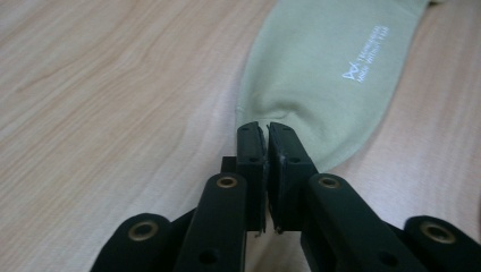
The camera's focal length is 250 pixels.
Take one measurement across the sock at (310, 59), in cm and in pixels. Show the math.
Actual size ~ 7.5 cm
Edge pixels: (256, 38), (392, 93)
Size in pixels = sqrt((392 - 256)**2 + (93 - 38)**2) = 147 px
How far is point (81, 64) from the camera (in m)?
0.145
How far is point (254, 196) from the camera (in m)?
0.075
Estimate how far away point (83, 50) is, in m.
0.150
